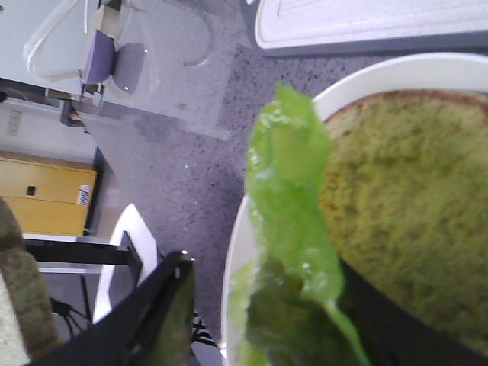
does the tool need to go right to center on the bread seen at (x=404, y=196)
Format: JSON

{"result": true}

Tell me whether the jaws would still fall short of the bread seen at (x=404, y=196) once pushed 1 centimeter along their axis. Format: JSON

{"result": true}

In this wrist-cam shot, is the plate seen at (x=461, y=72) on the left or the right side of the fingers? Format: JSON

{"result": "right"}

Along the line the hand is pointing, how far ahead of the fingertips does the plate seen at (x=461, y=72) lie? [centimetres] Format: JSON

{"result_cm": 2.3}

